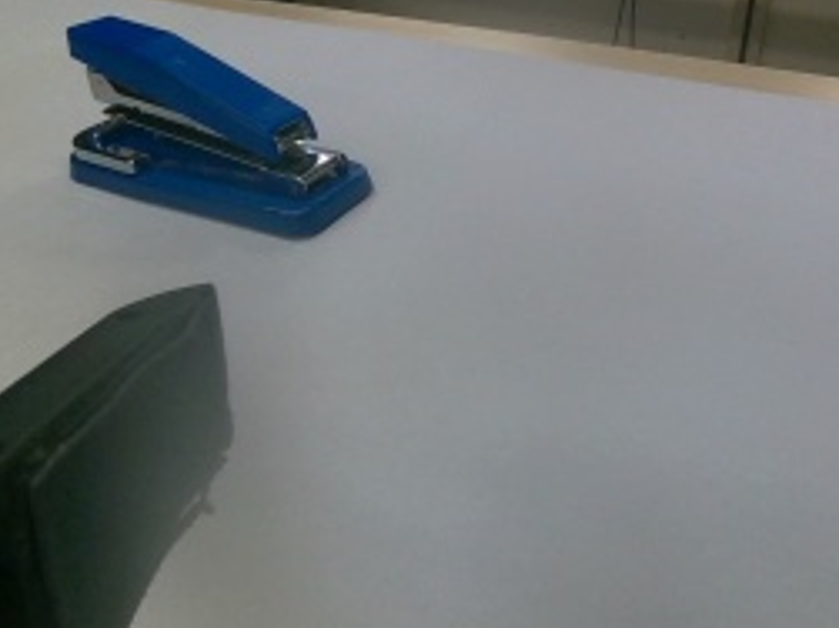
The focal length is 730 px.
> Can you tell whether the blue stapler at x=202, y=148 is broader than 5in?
no
